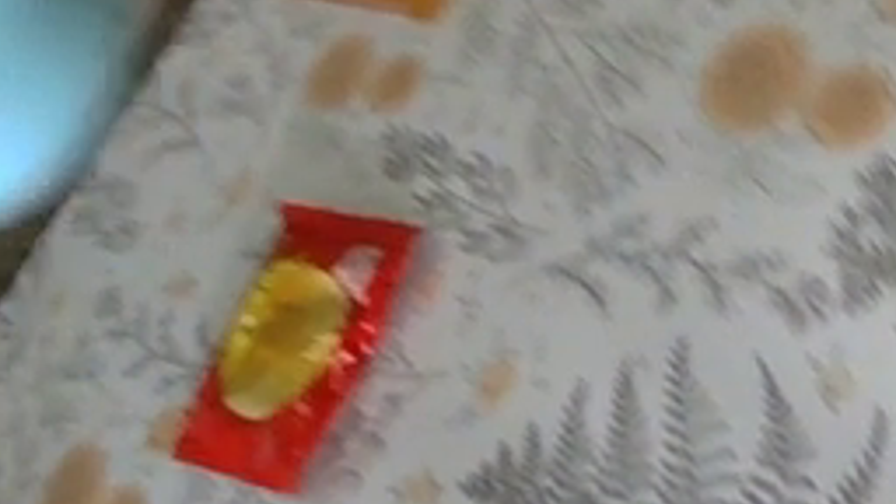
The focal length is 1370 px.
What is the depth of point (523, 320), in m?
0.46
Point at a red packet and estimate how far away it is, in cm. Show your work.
Pixel: (295, 351)
Edge pixels: (236, 477), (358, 217)
Size in pixels = sqrt((358 - 236)**2 + (477 - 217)**2) = 287 px
Actual size ~ 10.3 cm
Distance from the camera = focal length * actual size / size in pixels = 1370 * 10.3 / 287 = 49.2 cm
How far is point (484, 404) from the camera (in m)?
0.45
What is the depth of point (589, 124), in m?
0.49
